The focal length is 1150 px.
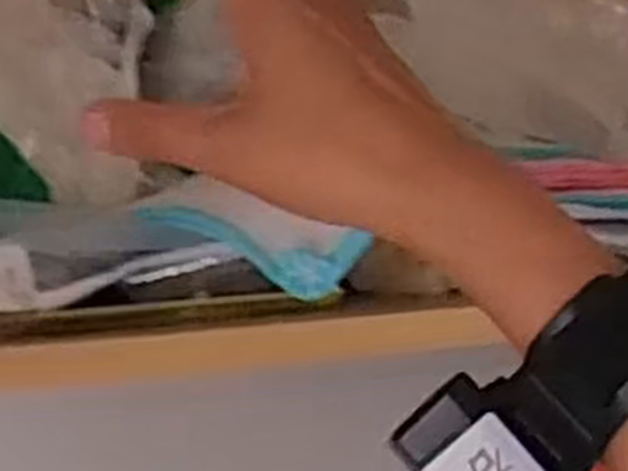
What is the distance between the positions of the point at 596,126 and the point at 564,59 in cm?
4.3

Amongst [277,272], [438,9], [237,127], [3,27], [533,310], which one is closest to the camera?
[533,310]

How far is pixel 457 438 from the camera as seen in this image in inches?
13.47

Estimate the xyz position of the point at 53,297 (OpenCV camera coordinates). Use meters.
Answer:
(-0.101, 0.024, 0.467)

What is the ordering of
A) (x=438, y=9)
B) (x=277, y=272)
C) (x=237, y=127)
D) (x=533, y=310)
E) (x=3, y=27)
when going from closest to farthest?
(x=533, y=310)
(x=237, y=127)
(x=277, y=272)
(x=3, y=27)
(x=438, y=9)

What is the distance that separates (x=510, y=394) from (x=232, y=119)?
0.133 metres

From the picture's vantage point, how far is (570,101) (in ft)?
2.101

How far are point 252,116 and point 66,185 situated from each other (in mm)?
147

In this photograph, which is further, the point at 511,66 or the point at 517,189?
the point at 511,66

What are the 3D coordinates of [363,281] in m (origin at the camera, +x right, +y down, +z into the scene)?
(0.027, 0.025, 0.621)

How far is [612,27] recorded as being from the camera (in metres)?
0.716

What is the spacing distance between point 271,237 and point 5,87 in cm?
12.9

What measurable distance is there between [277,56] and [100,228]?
152 millimetres

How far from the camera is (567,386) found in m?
0.332

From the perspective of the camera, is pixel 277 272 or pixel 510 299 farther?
pixel 277 272

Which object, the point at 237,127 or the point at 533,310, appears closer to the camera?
the point at 533,310

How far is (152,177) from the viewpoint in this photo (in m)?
0.557

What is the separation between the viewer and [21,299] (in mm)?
463

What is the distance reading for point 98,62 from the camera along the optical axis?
1.777 feet

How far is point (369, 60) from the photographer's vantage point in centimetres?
37.8

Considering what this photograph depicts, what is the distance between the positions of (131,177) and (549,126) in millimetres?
247

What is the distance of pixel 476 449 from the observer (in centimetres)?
34.0

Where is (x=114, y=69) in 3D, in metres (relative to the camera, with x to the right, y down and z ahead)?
(-0.091, -0.077, 0.544)
